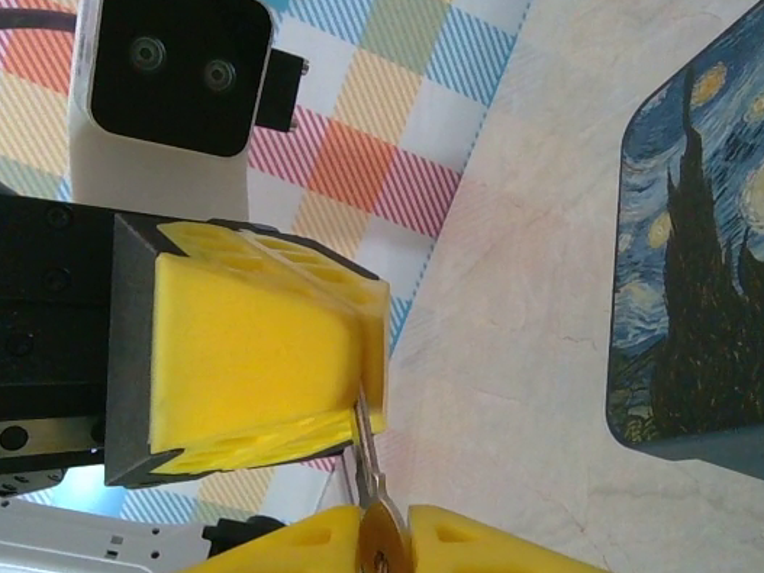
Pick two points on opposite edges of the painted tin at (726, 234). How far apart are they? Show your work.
Actual size ~ 13.0 cm
Endpoints: (726, 32), (726, 467)
Size in pixels = 467 - 32 = 435 px
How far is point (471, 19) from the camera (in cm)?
67.5
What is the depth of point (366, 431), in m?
0.094
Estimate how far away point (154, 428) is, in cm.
9.7
